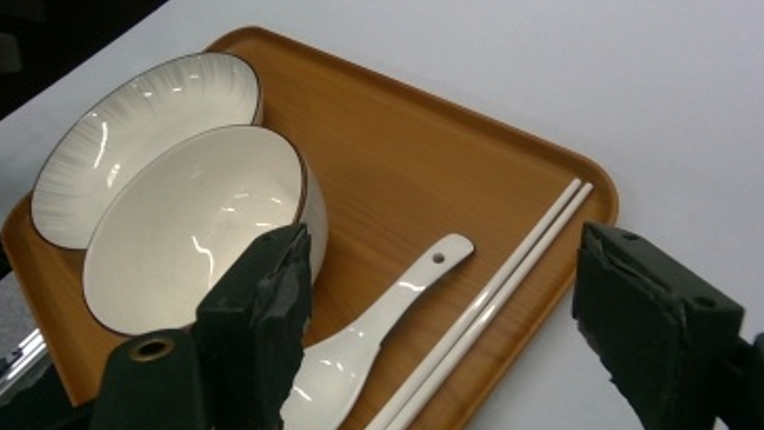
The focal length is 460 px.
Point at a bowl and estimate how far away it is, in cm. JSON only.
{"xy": [228, 188], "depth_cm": 24.2}
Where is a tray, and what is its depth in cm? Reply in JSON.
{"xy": [430, 171], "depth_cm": 26.8}
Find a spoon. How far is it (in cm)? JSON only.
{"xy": [339, 359], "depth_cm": 20.7}
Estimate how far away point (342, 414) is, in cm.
19.5
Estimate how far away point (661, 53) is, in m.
0.273
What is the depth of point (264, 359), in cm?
7.1
